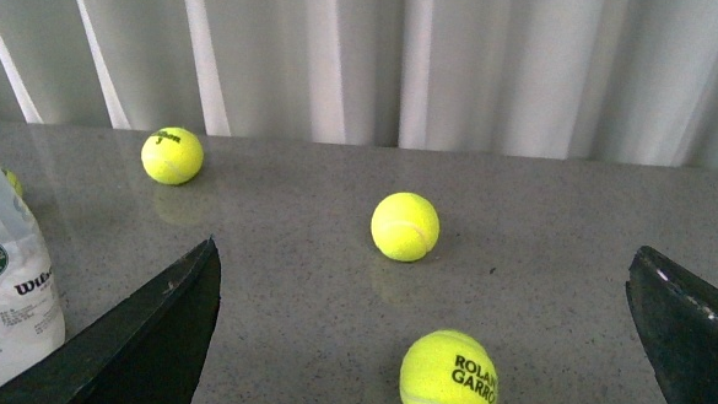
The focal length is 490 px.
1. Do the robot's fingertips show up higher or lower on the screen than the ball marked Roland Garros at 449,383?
Higher
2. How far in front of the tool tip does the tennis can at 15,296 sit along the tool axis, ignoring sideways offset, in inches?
5.7 inches
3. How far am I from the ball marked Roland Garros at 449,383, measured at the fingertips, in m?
0.253 meters
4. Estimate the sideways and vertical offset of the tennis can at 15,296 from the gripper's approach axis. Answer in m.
Left: 0.240 meters and down: 0.169 meters
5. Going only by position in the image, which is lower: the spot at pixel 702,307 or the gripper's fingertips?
The spot at pixel 702,307
